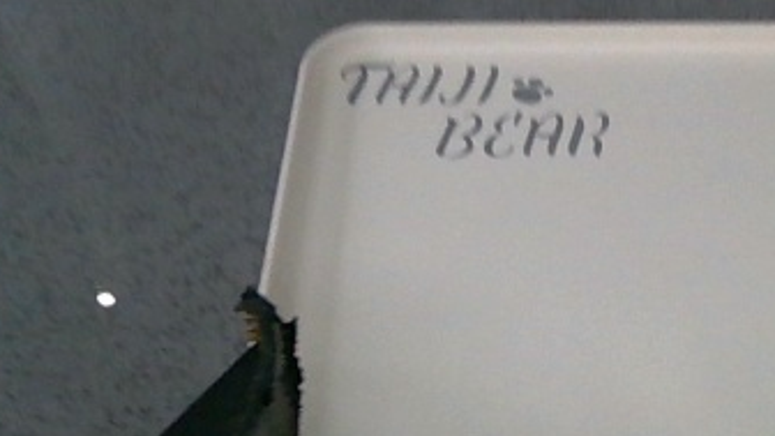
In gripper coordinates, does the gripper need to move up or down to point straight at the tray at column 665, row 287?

down

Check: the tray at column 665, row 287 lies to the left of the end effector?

no

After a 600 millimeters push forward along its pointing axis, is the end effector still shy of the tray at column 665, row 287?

no

